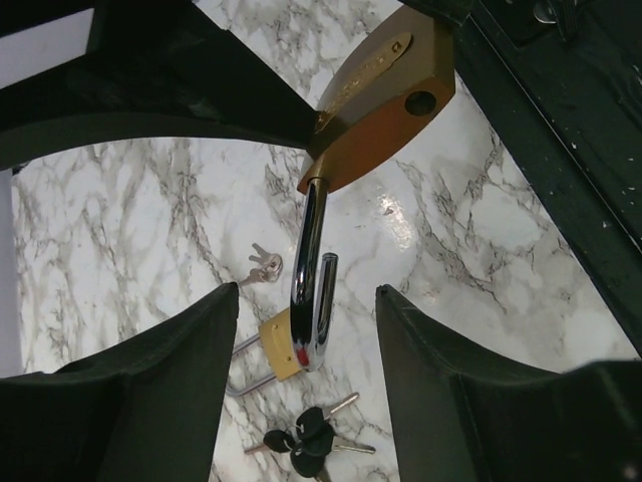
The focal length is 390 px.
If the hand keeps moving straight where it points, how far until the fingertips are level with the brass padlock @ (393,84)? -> To be level with the brass padlock @ (393,84), the gripper must still advance 2.6 cm.
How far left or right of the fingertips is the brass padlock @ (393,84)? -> For the fingers to line up with the brass padlock @ (393,84), the hand should shift 2.6 cm to the right.
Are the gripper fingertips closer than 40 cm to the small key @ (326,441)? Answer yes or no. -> yes
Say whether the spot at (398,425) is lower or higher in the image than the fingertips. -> In the image, the spot at (398,425) appears lower than the fingertips.
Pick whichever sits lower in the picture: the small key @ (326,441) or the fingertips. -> The small key @ (326,441) is lower in the picture.
